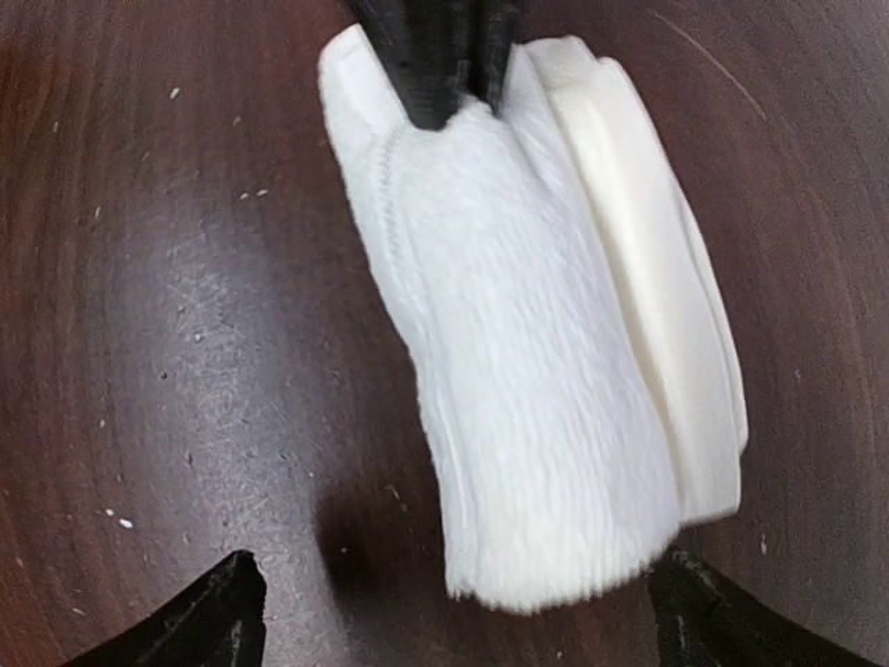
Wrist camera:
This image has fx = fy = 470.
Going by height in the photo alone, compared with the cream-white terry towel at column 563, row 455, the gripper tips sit lower.
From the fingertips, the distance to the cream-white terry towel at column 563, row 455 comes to 4.8 centimeters.
